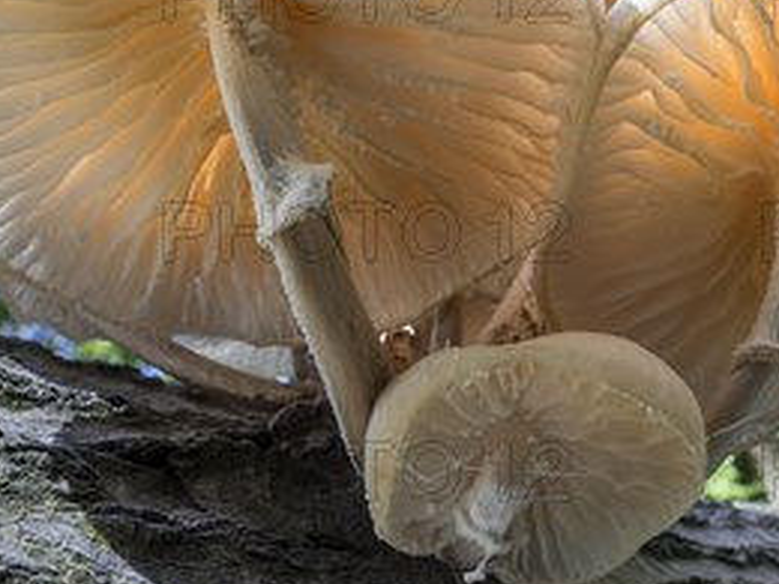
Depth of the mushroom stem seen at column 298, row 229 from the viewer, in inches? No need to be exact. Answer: 5
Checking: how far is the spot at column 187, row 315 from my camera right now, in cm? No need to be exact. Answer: 14
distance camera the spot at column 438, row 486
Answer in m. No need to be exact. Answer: 0.11
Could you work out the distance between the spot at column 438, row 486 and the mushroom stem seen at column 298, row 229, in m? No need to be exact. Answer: 0.02
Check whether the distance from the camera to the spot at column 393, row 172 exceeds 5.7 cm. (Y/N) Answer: Y
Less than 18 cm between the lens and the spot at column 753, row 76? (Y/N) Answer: Y
